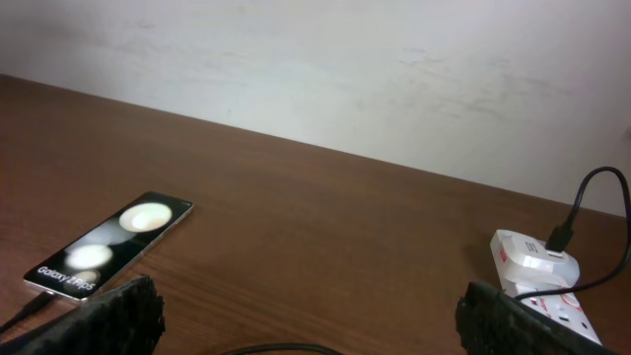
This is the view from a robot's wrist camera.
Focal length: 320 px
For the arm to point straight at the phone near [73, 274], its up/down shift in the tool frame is 13.3 centimeters down.
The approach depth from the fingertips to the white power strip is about 17.7 centimeters.
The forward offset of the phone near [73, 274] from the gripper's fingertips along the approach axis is 15.6 centimeters.
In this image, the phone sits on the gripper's left.
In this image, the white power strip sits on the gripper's right.
